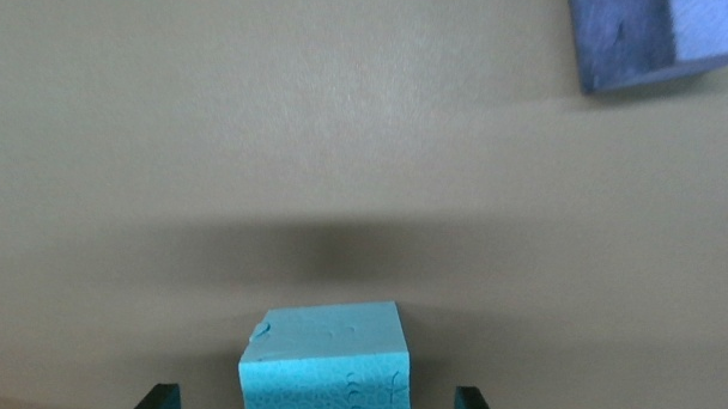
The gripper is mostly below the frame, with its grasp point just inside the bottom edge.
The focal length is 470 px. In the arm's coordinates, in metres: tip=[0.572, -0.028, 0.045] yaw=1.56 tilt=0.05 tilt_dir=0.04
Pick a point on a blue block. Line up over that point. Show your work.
Blue block: pixel (326, 402)
Spot straight below the gripper: (319, 396)
Gap right in the image ≈ 0.003 m
Gap up in the image ≈ 0.002 m
Image right, in the arm's axes = (cos(yaw), sin(yaw)) = (cos(1.56), sin(1.56)) = (0.011, 1.000)
Image up, in the arm's axes = (-sin(yaw), cos(yaw)) = (-1.000, 0.011)
Move = gap right * image right + gap up * image up = 0.003 * (0.011, 1.000) + 0.002 * (-1.000, 0.011) = (-0.002, 0.003) m
Goal = tip + move = (0.572, -0.028) + (-0.002, 0.003) = (0.570, -0.025) m
Length of the move = sqrt((-0.002)^2 + 0.003^2) = 0.004 m
Lined up to begin with (within 0.02 m)? 0.004 < 0.02, so yes
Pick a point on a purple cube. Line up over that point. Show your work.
Purple cube: pixel (651, 8)
Spot straight below the gripper: (319, 396)
Gap right in the image ≈ 0.115 m
Gap up in the image ≈ 0.131 m
Image right, in the arm's axes = (cos(yaw), sin(yaw)) = (cos(1.56), sin(1.56)) = (0.011, 1.000)
Image up, in the arm's axes = (-sin(yaw), cos(yaw)) = (-1.000, 0.011)
Move = gap right * image right + gap up * image up = 0.115 * (0.011, 1.000) + 0.131 * (-1.000, 0.011) = (-0.130, 0.116) m
Goal = tip + move = (0.572, -0.028) + (-0.130, 0.116) = (0.442, 0.088) m
Length of the move = sqrt((-0.130)^2 + 0.116^2) = 0.174 m
Lined up to begin with (within 0.02 m)? 0.174 >= 0.02, so no
